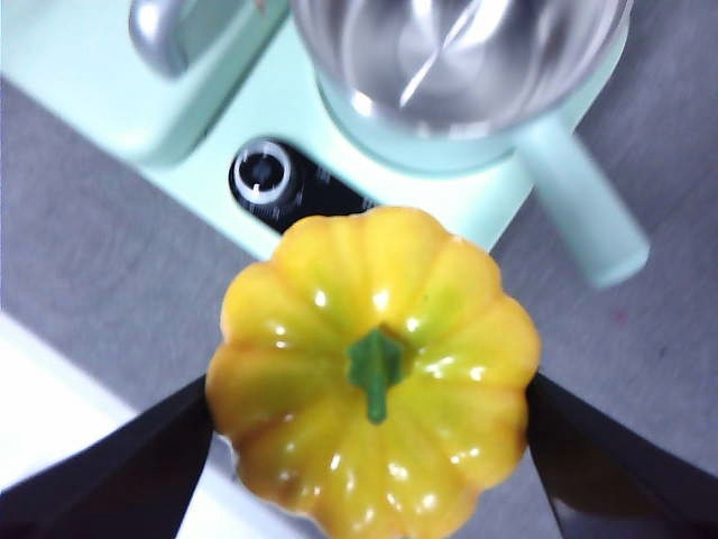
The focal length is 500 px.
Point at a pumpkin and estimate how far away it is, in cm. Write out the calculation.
Position in the image: (373, 372)
Edge pixels: (216, 349), (524, 395)
Size in pixels = √((524 − 216)² + (395 − 349)²) = 311 px
True size ≈ 6.8 cm
Depth = focal length × true size / size in pixels = 500 × 6.8 / 311 = 10.9 cm
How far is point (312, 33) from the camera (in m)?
0.231
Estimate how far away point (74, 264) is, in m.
0.372
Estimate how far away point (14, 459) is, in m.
0.368
